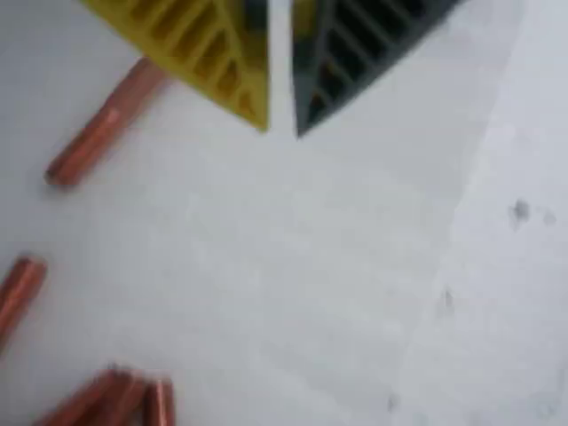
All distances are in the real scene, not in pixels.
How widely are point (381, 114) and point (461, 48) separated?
0.052 metres

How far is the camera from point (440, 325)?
24.4 cm

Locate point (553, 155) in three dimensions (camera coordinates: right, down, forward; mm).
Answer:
(153, -29, 223)

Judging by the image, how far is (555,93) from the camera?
21.5 centimetres

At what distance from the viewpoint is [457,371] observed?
25.1cm

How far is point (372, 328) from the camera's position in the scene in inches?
9.60

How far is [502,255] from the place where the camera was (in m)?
0.236

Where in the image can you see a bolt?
[103,124]

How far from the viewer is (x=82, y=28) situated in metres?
0.207

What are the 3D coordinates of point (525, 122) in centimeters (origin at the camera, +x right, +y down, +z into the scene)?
(13.6, -4.6, 21.9)

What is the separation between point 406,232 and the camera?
23.1 centimetres

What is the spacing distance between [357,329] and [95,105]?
19.3 cm

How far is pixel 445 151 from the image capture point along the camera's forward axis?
0.223 meters

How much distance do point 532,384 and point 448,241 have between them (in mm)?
114

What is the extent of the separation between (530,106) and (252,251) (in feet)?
0.559
